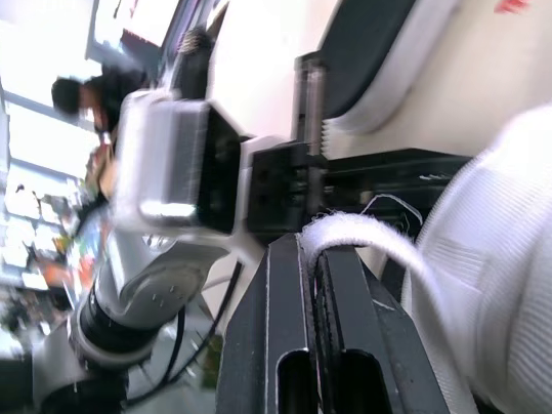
### how much farther is point (440, 56) compared to point (525, 291)
a: 127 millimeters
b: 74 millimeters
c: 217 millimeters
a

### Say the depth of the white strap at (383, 246).
a: 89 millimeters
b: 127 millimeters
a

### How much distance separates the camera from point (168, 272)?
a: 65 millimeters
b: 220 millimeters
c: 119 millimeters
b

